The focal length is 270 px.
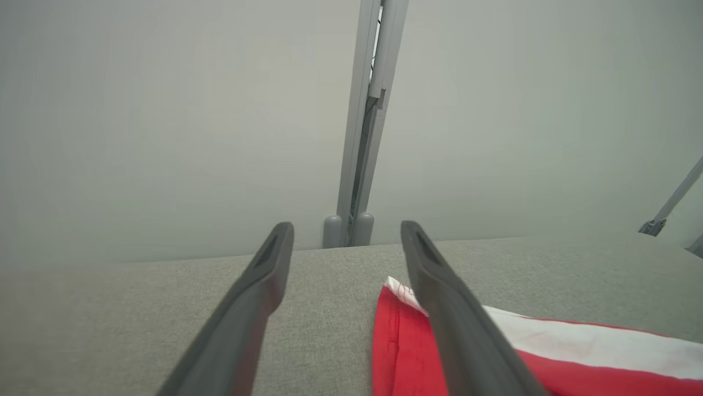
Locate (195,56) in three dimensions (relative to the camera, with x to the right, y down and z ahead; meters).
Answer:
(-0.227, -0.223, 0.376)

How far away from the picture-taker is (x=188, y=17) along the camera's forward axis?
1.151ft

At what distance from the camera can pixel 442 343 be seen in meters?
0.071

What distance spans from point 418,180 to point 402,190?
40 millimetres

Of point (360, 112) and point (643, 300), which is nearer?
point (643, 300)

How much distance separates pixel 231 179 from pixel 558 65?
0.668 metres

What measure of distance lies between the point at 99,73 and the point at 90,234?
0.296m

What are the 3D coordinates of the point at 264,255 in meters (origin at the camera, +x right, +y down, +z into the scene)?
(-0.028, 0.014, 0.084)

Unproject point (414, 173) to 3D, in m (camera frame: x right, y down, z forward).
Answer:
(0.133, -0.080, 0.580)

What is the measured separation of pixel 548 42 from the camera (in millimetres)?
480

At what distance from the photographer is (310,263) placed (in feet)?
0.949

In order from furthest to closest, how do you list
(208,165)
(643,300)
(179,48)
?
(208,165) → (179,48) → (643,300)

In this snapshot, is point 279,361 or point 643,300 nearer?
point 279,361

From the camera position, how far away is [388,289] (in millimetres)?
241

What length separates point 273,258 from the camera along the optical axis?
8.2cm

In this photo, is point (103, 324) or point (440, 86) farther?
point (440, 86)

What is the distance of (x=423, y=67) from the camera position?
1.529ft

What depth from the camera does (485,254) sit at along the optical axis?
0.344 meters

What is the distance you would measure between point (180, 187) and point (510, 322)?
52.3 centimetres

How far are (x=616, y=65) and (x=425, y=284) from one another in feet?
2.519

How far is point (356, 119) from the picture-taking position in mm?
488

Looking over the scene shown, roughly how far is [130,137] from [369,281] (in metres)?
0.438

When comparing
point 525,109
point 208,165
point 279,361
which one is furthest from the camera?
point 525,109
